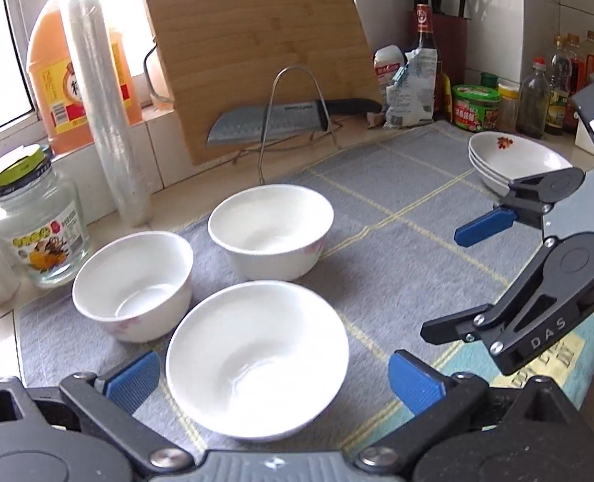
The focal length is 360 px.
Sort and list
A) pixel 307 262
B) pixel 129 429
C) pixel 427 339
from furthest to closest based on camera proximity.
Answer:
pixel 307 262
pixel 427 339
pixel 129 429

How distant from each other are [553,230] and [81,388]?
0.238 metres

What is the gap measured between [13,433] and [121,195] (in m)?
0.405

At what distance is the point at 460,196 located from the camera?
438 millimetres

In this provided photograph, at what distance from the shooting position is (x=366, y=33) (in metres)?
0.626

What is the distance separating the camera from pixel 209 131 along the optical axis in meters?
0.427

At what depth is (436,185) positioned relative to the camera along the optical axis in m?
0.462

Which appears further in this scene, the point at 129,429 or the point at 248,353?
the point at 248,353

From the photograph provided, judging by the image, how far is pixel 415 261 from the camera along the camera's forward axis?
339 millimetres

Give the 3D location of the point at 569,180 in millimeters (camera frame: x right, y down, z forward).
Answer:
(190, -46, 194)

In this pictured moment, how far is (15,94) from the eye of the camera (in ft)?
1.301

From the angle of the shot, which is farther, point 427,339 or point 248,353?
point 248,353

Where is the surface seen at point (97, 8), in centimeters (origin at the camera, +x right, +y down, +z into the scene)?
(-20.7, -25.7, 27.9)

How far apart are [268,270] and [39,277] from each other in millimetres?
271

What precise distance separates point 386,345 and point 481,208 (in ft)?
0.832

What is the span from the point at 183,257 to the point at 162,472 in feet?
0.872

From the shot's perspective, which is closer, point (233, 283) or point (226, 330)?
point (226, 330)

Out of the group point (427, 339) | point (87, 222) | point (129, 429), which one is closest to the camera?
point (129, 429)

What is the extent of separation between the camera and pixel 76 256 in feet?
1.159

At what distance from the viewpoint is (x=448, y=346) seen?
0.259 metres

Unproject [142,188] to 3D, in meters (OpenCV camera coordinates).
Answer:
(-0.192, -0.069, 0.417)

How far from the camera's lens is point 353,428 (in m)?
0.211

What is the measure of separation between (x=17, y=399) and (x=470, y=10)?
36.02 inches
